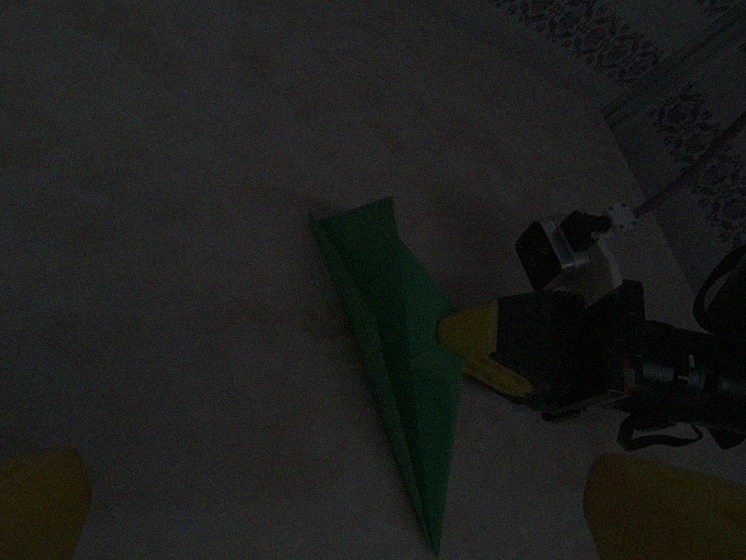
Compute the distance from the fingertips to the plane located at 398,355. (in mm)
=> 177 mm.
